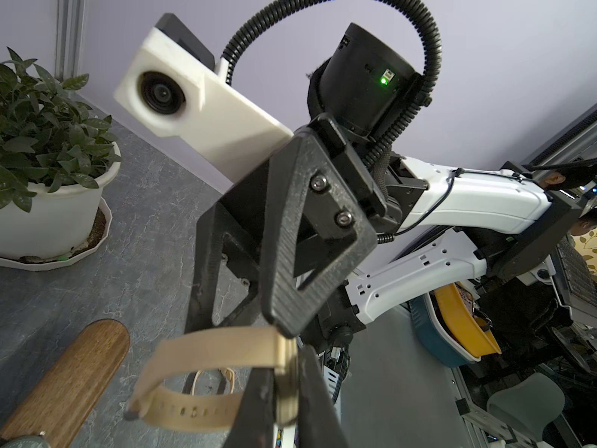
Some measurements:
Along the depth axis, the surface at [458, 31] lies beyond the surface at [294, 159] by 0.402 metres.
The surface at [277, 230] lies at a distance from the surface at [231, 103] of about 0.063 metres.
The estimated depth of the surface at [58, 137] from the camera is 0.245 metres.
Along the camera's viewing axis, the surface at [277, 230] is 0.086 metres out.
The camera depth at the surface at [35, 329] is 0.273 metres.
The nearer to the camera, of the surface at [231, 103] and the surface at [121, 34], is the surface at [231, 103].
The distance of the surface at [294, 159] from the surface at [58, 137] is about 0.300 metres.
